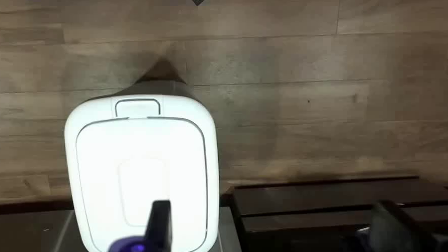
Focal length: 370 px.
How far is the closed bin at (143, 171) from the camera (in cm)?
74.7
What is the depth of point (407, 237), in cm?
13.2
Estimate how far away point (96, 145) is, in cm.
72.1
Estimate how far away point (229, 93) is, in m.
1.293
